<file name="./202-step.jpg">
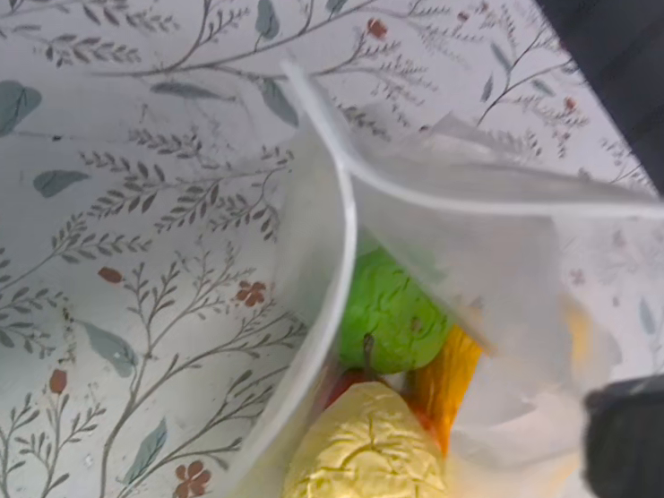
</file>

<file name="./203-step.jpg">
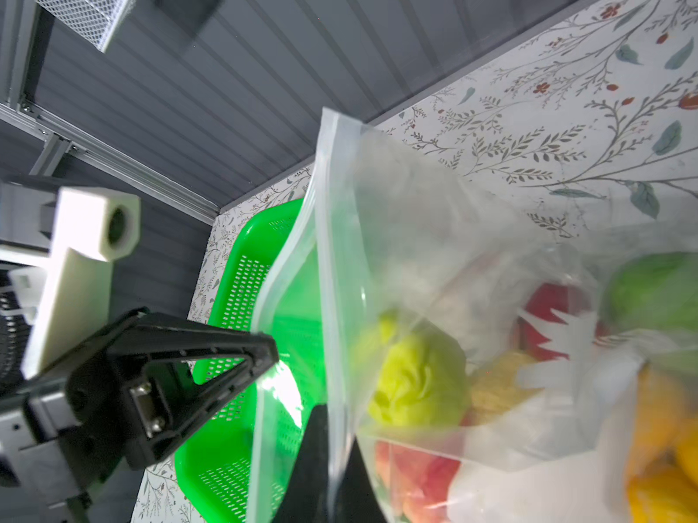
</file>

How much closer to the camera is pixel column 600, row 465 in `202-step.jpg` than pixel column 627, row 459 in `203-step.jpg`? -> 9.0cm
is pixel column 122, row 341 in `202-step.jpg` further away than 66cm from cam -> no
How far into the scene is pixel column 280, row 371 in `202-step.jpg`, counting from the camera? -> 31.0cm
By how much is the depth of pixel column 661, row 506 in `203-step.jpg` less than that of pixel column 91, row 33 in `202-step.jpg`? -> 18.0cm
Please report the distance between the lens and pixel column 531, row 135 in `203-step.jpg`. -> 34.4cm
